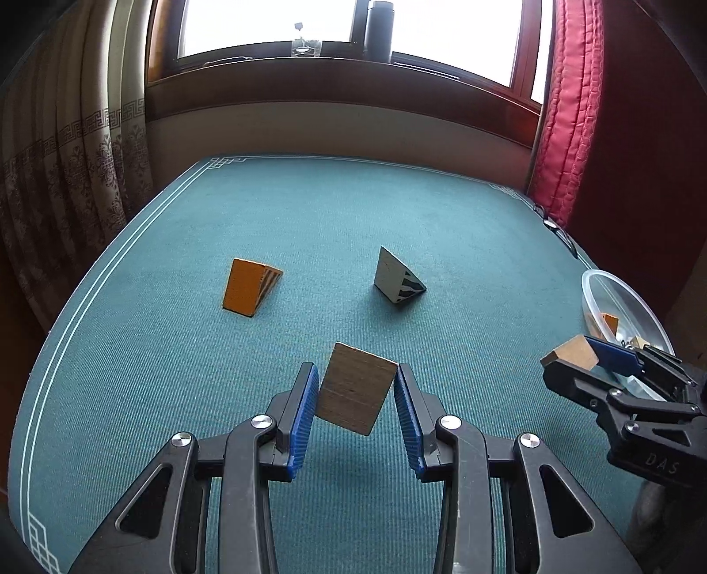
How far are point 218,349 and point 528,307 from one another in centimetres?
29.5

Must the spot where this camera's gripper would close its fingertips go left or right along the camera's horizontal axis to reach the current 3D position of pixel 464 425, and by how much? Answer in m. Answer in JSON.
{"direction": "right", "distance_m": 0.035}

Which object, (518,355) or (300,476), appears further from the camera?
(518,355)

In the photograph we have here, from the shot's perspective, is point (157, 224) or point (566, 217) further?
point (566, 217)

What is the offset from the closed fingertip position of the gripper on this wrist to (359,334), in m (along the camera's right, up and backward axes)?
(0.005, 0.008, -0.070)

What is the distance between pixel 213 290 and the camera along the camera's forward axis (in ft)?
0.702

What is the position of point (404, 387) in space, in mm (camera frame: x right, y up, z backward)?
(20, -35, -102)

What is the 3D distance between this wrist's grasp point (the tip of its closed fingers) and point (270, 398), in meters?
0.063

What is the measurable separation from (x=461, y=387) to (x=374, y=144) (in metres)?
0.579

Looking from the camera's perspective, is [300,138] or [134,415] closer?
[134,415]

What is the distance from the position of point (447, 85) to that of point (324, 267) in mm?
577

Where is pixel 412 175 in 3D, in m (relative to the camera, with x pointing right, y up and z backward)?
(0.117, 0.245, -0.492)

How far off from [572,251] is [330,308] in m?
0.457

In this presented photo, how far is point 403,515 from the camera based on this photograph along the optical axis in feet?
0.364

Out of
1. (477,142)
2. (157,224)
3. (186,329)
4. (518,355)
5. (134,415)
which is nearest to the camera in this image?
(134,415)

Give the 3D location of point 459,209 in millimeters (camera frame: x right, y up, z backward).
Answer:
(173, 147, -405)

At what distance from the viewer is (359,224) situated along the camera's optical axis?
0.319 metres

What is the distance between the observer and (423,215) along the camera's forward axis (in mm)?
364

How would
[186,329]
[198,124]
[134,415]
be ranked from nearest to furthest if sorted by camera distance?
[134,415] → [186,329] → [198,124]

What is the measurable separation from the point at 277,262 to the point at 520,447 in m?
0.239

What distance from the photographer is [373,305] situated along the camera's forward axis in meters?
0.224

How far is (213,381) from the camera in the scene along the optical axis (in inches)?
6.10

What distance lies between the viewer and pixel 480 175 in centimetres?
61.4

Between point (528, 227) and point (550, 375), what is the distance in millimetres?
400

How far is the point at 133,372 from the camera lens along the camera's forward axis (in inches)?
5.65

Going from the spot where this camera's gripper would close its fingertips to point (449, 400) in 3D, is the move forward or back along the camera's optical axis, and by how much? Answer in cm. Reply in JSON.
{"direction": "forward", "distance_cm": 3.7}

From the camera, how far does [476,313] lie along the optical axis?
233mm
